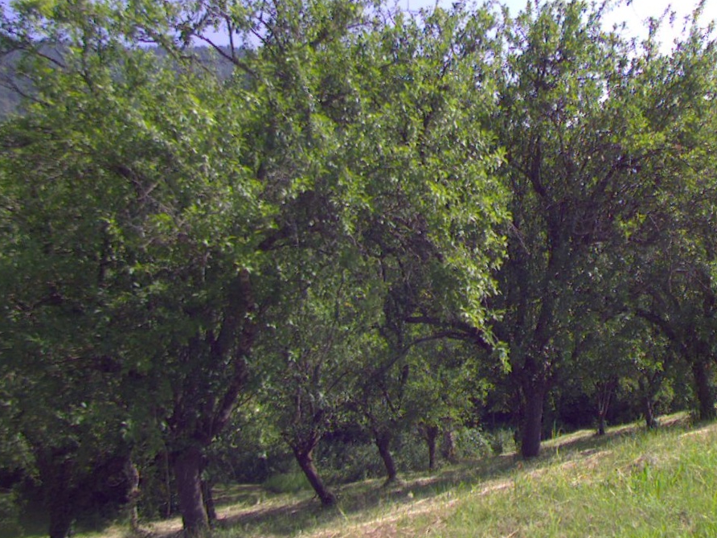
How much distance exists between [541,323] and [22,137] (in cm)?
703

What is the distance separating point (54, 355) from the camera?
811cm

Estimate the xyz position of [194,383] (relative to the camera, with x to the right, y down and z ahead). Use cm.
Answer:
(-163, 110, 817)

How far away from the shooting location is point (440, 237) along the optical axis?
25.4ft

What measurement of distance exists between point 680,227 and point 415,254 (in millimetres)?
5261

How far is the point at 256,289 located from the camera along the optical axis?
285 inches

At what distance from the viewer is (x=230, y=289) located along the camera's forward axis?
287 inches

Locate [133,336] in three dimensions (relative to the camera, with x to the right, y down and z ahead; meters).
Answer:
(-1.92, 0.56, 7.06)

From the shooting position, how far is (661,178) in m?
10.4

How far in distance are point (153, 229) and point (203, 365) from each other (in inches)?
138

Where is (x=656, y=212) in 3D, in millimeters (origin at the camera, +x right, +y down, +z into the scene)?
(3921, -709, 10195)

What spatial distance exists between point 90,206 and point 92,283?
137cm

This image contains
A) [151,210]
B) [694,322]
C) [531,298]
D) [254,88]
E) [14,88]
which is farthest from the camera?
[694,322]

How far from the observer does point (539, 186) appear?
1105 centimetres

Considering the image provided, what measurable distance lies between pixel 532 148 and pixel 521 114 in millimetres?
603

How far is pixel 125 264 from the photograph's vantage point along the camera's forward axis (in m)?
7.44

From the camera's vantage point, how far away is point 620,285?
9.84 metres

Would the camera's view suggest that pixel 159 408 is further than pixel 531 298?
No

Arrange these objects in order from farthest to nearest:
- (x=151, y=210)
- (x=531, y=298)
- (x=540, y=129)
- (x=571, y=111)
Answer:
(x=531, y=298), (x=540, y=129), (x=571, y=111), (x=151, y=210)

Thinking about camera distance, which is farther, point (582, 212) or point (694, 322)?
point (694, 322)

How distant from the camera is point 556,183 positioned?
1046cm

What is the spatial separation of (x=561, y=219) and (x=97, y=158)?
5.98m

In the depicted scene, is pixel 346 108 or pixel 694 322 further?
pixel 694 322
